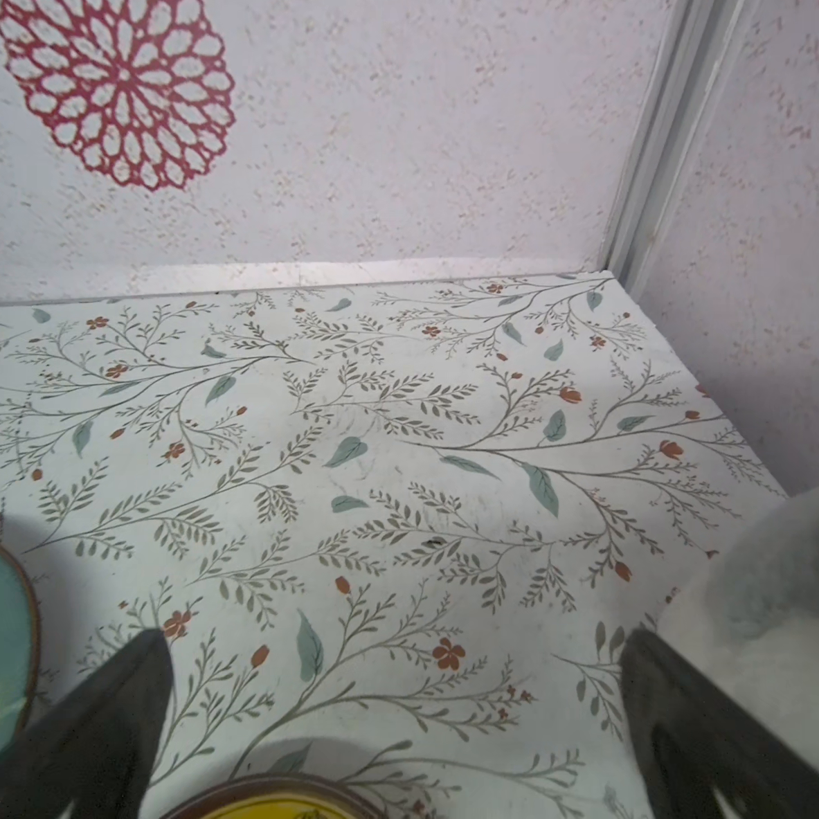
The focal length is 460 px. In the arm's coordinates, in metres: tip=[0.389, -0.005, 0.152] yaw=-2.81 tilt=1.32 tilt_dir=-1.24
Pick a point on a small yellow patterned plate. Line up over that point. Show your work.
Small yellow patterned plate: at (262, 788)
Where the gripper would land: (407, 815)
Gap right in the picture: about -0.058 m
Gap up in the picture: about 0.005 m
Picture right, in the arm's axes = (cos(yaw), sin(yaw)) = (cos(-2.81), sin(-2.81)) = (-0.946, -0.326)
Picture up, in the arm's axes = (-sin(yaw), cos(yaw)) = (0.326, -0.946)
Move = gap right * picture right + gap up * picture up = -0.058 * (-0.946, -0.326) + 0.005 * (0.326, -0.946) = (0.056, 0.014) m
Goal = tip + move = (0.389, -0.005) + (0.056, 0.014) = (0.445, 0.009) m
Distance to move = sqrt(0.056^2 + 0.014^2) = 0.058 m
Lined up to begin with (within 0.02 m)? 0.058 >= 0.02, so no
